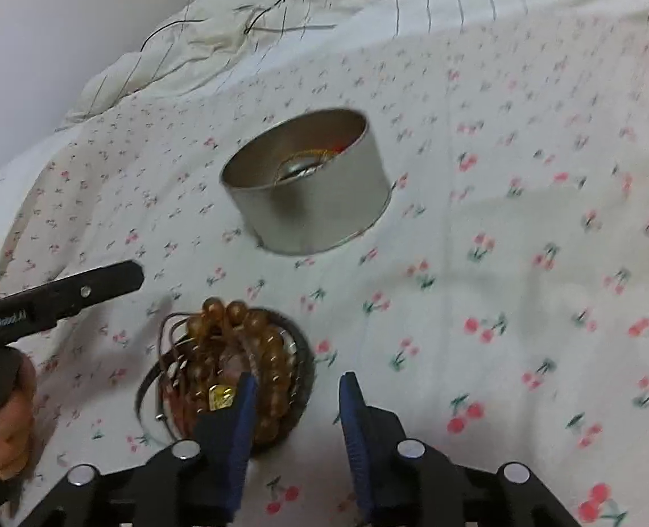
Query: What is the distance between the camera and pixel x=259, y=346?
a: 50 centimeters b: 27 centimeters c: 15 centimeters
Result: c: 15 centimeters
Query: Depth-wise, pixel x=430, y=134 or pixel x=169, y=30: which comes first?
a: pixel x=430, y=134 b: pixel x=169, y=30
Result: a: pixel x=430, y=134
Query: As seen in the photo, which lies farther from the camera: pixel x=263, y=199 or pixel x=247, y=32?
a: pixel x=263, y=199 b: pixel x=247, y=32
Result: b: pixel x=247, y=32
